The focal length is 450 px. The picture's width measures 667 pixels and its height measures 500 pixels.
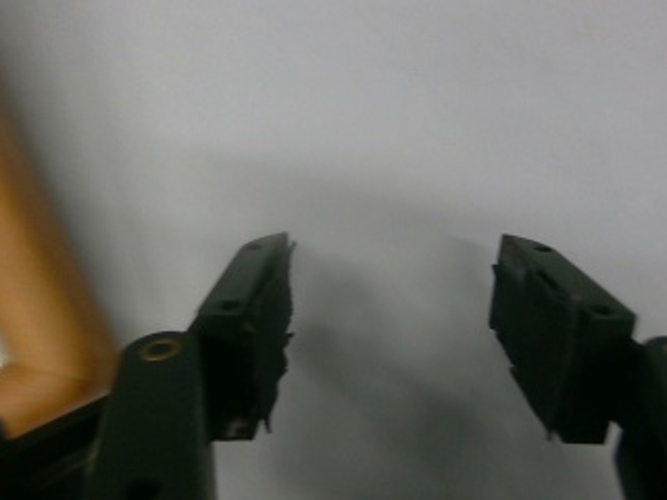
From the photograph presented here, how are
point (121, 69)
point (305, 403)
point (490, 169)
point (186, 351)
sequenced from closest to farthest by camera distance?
point (186, 351) → point (305, 403) → point (490, 169) → point (121, 69)

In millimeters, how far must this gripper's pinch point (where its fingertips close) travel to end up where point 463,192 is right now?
44

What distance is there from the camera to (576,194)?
0.446 ft

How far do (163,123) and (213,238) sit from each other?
48 mm

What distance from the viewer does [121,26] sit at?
0.172 meters

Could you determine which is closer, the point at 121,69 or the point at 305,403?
the point at 305,403

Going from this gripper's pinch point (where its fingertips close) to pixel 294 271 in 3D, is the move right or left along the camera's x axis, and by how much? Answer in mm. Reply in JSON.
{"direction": "left", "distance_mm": 23}

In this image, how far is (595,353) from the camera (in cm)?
6.6

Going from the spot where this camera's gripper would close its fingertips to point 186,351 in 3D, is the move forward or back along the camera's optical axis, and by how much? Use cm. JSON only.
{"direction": "back", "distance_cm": 4.5}

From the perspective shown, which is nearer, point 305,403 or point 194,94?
point 305,403

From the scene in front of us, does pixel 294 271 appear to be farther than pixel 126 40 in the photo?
No

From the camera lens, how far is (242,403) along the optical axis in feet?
0.242

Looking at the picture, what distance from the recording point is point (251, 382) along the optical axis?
0.072 m

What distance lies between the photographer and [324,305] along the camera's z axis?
122 millimetres

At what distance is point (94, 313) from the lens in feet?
0.400

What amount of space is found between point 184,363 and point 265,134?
0.326 feet

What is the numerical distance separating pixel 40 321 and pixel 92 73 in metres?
0.096

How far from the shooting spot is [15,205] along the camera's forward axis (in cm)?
13.2

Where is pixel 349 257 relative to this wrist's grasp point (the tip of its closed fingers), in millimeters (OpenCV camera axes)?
(-8, -4, 16)

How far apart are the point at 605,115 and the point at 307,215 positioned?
0.107 m

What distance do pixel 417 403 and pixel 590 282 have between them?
5.4 cm

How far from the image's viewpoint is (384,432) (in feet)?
0.361

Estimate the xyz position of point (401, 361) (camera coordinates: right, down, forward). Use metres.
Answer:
(0.017, 0.029, 0.116)

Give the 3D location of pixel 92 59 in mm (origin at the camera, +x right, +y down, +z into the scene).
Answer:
(-86, -69, 164)

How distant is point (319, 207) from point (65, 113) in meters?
0.093

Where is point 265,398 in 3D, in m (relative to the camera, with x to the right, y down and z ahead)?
(-0.011, 0.025, 0.076)

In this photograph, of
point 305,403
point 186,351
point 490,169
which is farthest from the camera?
point 490,169
